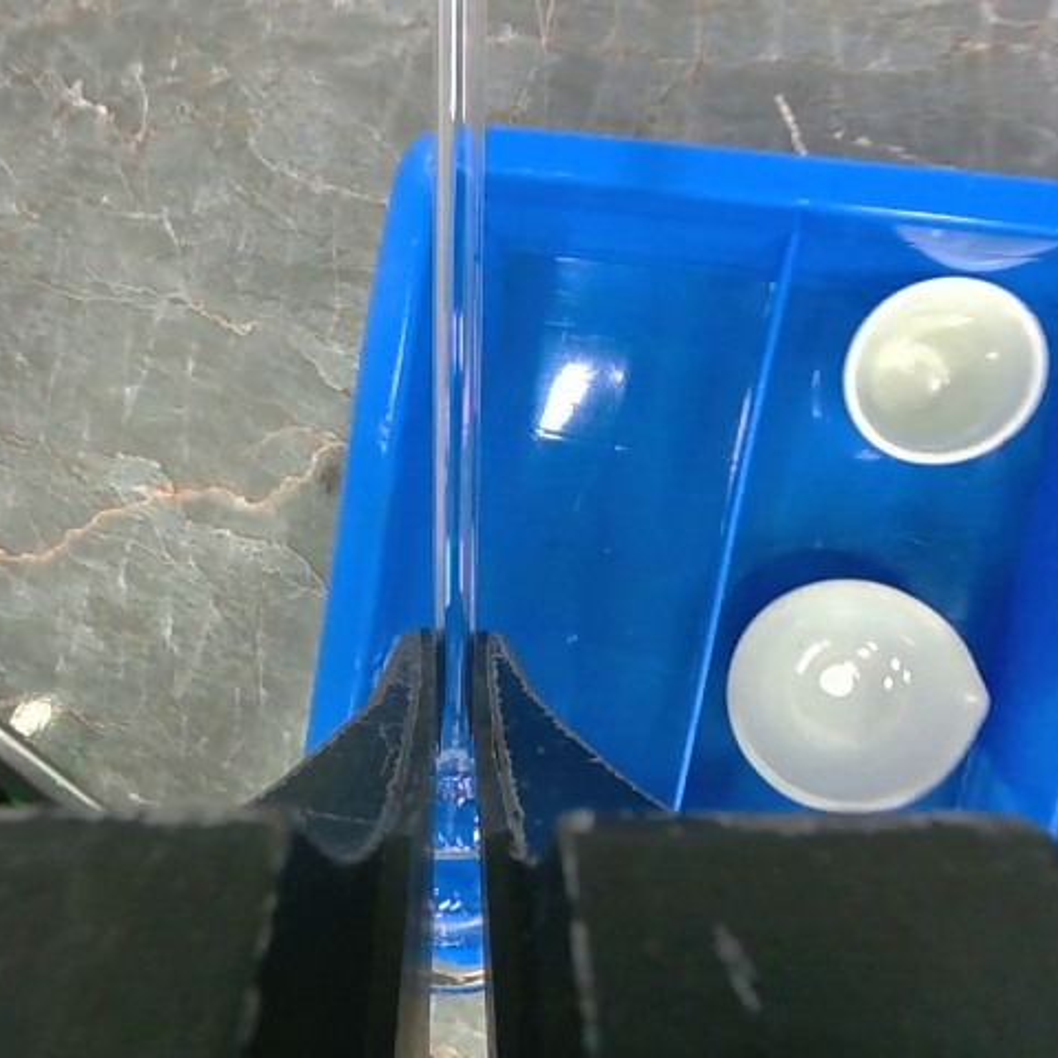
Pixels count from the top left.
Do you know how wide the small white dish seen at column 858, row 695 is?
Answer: 66 millimeters
